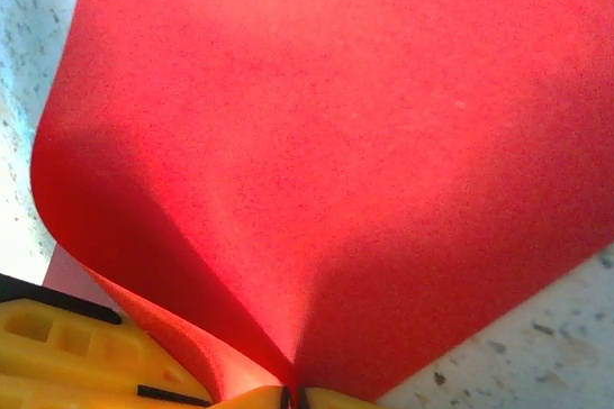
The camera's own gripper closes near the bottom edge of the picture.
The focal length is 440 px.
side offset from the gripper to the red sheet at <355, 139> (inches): right by 0.3
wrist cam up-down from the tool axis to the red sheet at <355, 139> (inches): up by 2.3
